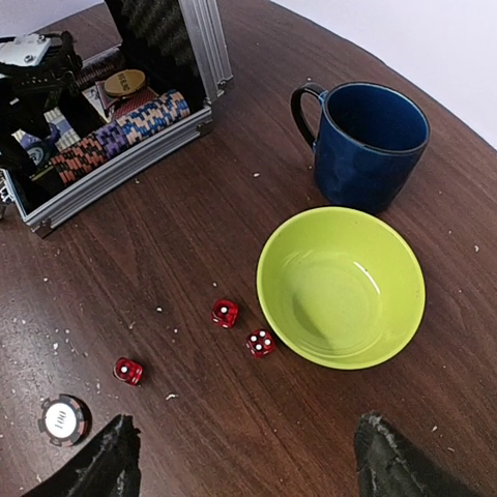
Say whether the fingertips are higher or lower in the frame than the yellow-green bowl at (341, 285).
Lower.
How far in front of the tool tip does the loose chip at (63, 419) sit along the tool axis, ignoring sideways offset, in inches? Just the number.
3.1
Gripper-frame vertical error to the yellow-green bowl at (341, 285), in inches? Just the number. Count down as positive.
1.6
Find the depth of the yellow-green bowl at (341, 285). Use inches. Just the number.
9.9
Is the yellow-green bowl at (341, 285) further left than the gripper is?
Nope.
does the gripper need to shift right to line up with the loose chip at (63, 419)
Nope.
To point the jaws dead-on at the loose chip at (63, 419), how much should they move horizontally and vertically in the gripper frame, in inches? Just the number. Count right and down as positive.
(-5.2, 4.4)
